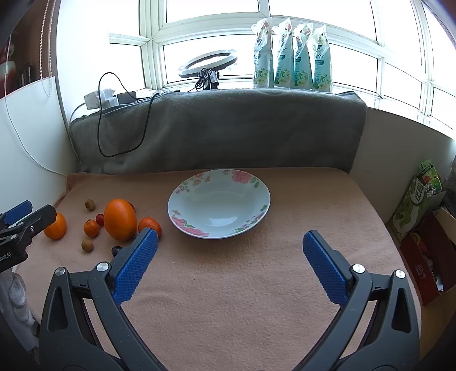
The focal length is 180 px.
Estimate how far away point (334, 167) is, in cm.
38.7
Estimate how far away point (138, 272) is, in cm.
7.6
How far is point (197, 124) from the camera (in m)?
0.340
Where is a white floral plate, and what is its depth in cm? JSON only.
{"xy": [216, 204], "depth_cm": 32.7}
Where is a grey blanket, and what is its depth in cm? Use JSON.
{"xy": [233, 128], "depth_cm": 34.8}
